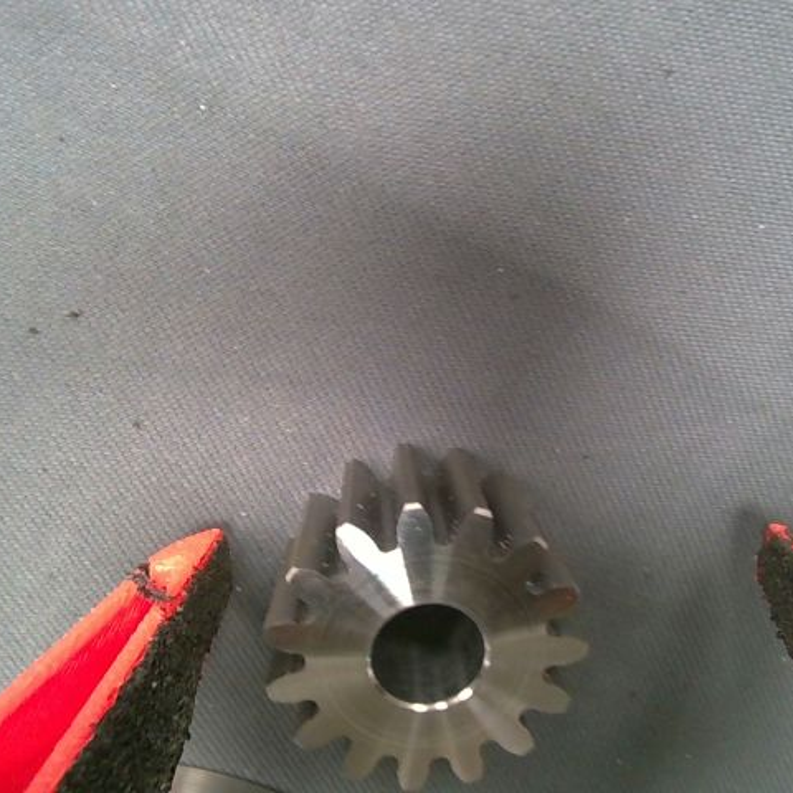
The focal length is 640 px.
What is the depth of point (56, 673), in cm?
6.5
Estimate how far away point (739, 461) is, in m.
0.113
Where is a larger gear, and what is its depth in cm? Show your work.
Pixel: (422, 587)
Edge pixels: (284, 570), (555, 666)
Size in pixels = sqrt((555 - 284)^2 + (666 - 570)^2) = 288 px
Actual size: about 3.9 cm
Distance = focal length * actual size / size in pixels = 640 * 3.9 / 288 = 8.7 cm
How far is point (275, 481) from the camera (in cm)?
10.3
